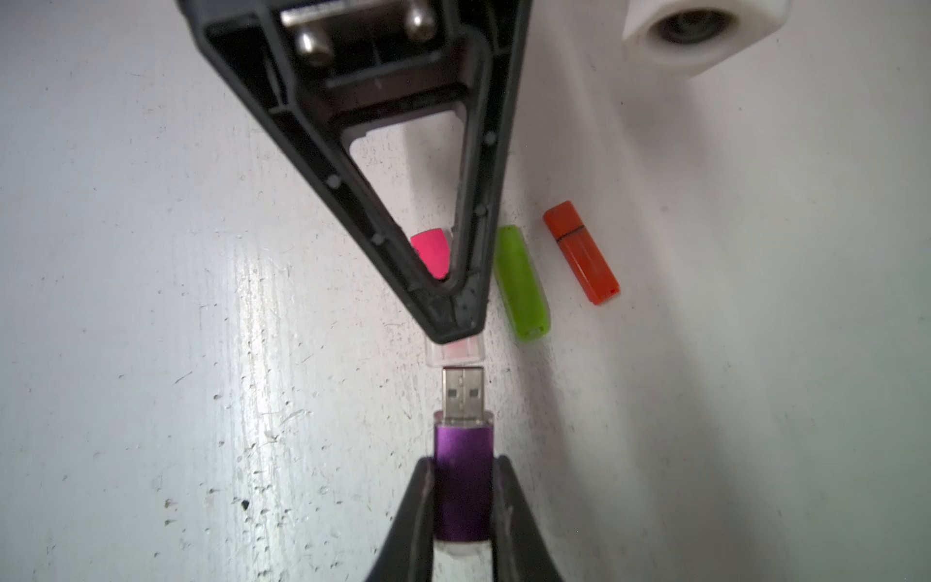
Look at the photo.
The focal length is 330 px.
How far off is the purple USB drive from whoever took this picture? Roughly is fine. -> ~4 inches
